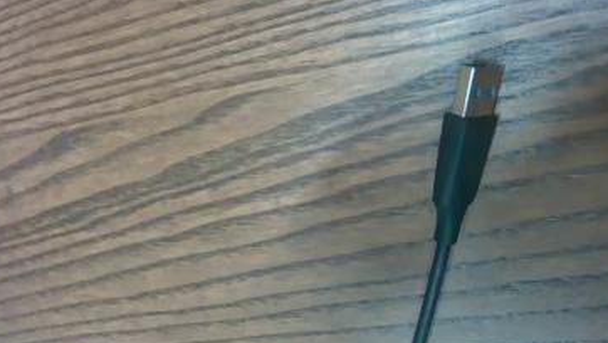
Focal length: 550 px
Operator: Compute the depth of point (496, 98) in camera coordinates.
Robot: Approx. 0.141m
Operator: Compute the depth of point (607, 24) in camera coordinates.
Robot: Approx. 0.128m
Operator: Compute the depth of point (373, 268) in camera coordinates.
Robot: Approx. 0.168m
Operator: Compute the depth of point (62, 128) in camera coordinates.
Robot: Approx. 0.211m
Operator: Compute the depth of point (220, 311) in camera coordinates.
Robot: Approx. 0.198m
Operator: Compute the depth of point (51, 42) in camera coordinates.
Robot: Approx. 0.205m
